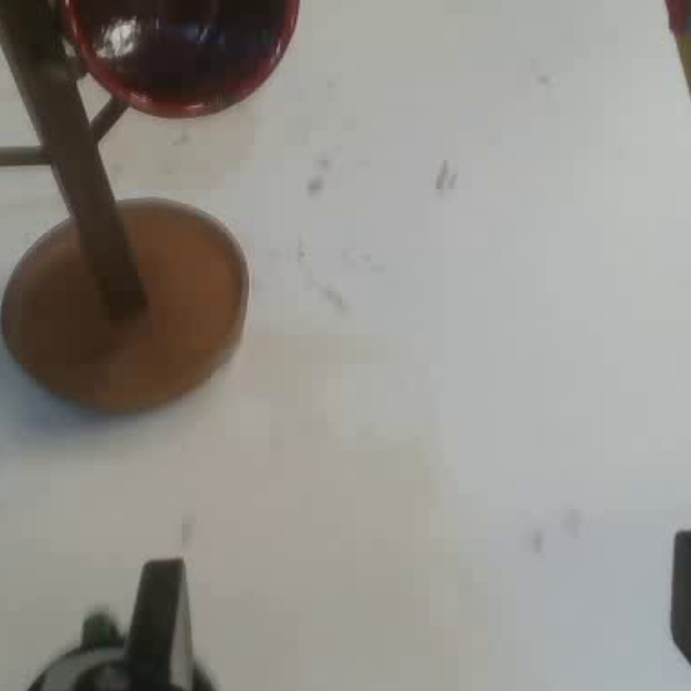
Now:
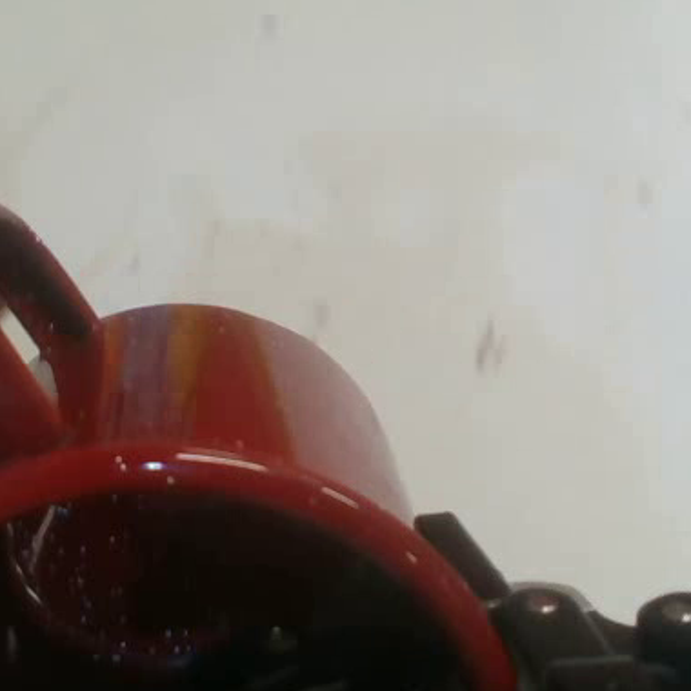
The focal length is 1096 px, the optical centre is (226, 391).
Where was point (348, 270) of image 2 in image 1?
[341, 137]
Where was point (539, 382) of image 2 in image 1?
[481, 195]
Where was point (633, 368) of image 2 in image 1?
[544, 183]
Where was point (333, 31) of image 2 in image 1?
out of view
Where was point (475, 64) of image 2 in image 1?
[421, 8]
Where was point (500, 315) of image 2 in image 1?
[451, 158]
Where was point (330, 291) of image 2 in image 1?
[329, 151]
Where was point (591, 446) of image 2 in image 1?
[519, 230]
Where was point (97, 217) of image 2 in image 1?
hidden
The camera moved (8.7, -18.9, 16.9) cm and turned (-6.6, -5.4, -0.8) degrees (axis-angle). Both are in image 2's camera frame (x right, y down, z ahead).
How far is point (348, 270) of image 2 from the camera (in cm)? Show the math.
Same point in image 1: (341, 137)
Lens distortion: small
Corrected for the turn = (341, 137) rotated by (6.6, 5.4, 0.8) degrees = (457, -3)
Parallax in y = -3 - 270 = -273 px
Pixels from centre = -3 - 391 = -394 px
Depth = (focal length * move down - pixels from centre * move ahead) / parallax = (1096 * (-18.9) - (-394) * 16.9) / (-273) = (-20714.4 - (-6658.6)) / (-273) = -14055.8 / (-273) = 51.5 cm
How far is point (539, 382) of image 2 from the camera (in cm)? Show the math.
Same point in image 1: (481, 195)
Lens distortion: small
Corrected for the turn = (481, 195) rotated by (6.6, 5.4, 0.8) degrees = (606, 58)
Parallax in y = 58 - 382 = -324 px
Pixels from centre = 58 - 391 = -333 px
Depth = (focal length * move down - pixels from centre * move ahead) / parallax = (1096 * (-18.9) - (-333) * 16.9) / (-324) = (-20714.4 - (-5627.7)) / (-324) = -15086.7 / (-324) = 46.6 cm
